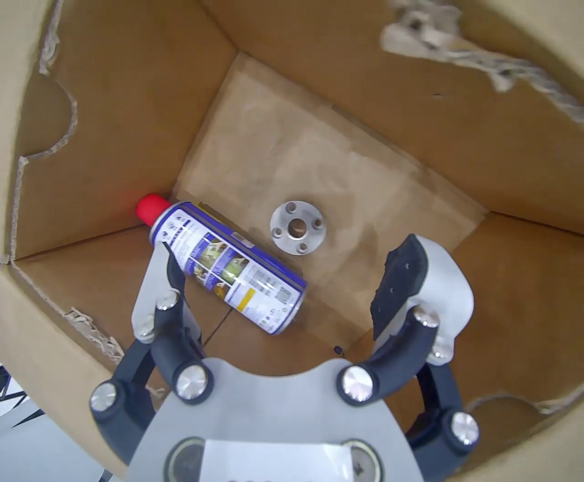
From end to end, how long is the spray can? Roughly is fine. Spell it out.
Eight inches
Ignore everything else; how wide is the spray can? Roughly is fine. Spell it out.
Two inches
From the spray can seen at (227, 262), how far is the round metal disc seen at (298, 227)? Roughly is fine. Spell it out.
Three inches
How much distance separates the camera from the round metal disc? Roughly is fine. Spell it out.
Nine inches
please estimate depth for the spray can
Roughly is fine. Spell it out.
Eight inches
